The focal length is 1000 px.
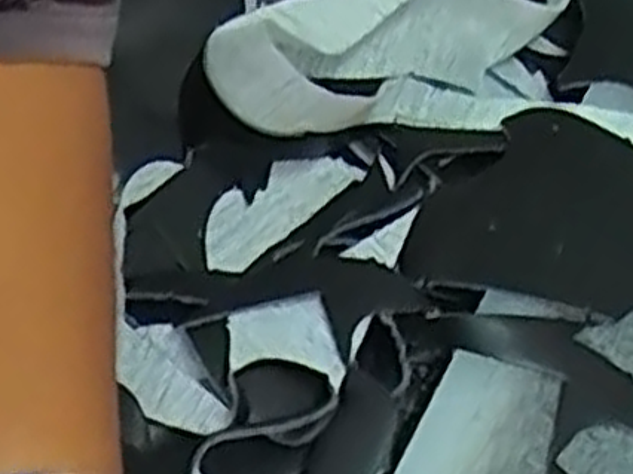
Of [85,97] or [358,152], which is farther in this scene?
[358,152]

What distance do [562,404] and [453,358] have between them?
39 millimetres

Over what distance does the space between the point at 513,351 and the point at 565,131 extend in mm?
115

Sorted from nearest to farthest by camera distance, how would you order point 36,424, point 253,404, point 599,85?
1. point 36,424
2. point 253,404
3. point 599,85

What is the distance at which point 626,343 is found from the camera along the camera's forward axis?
0.36m

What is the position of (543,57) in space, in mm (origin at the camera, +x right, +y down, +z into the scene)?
(110, -88, 483)

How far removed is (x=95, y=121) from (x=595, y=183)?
20.2 cm

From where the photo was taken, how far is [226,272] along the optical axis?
1.266 ft

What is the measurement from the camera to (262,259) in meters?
0.38

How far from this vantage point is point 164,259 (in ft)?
1.25

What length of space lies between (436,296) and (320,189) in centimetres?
7.4

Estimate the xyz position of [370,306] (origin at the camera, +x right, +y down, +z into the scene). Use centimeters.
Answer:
(2.0, 2.5, 36.5)

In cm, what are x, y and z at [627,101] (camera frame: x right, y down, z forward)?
(13.4, -5.8, 42.8)

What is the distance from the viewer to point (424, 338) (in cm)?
38.3

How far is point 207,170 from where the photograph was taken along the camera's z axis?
0.40m

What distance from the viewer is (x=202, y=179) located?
1.319 ft

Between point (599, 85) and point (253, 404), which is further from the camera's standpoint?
point (599, 85)

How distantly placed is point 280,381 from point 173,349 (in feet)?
0.13

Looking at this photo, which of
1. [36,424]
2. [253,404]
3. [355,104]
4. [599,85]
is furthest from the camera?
[599,85]

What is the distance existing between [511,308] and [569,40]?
0.620ft

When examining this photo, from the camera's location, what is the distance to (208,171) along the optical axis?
1.321 feet

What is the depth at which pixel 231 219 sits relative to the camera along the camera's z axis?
0.40 metres

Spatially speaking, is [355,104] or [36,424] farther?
[355,104]
